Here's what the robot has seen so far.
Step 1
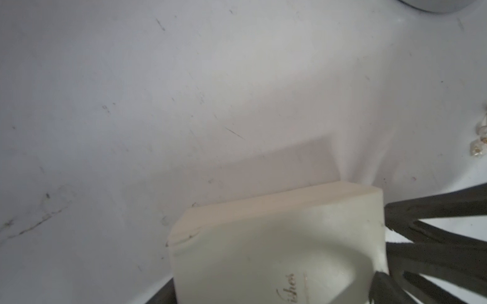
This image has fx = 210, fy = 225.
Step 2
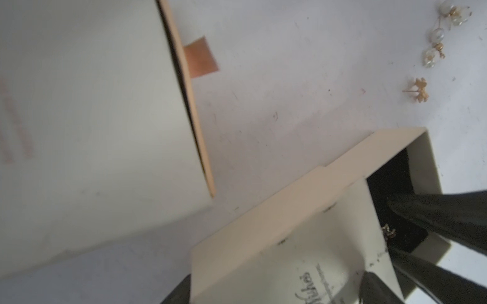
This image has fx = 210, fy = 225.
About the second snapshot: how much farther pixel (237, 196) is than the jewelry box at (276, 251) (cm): 3
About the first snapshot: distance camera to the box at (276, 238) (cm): 8
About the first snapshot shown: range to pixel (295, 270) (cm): 8
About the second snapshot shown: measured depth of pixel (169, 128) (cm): 7
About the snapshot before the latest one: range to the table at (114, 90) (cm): 11
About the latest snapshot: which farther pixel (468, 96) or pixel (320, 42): pixel (468, 96)
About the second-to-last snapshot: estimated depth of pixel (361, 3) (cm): 13
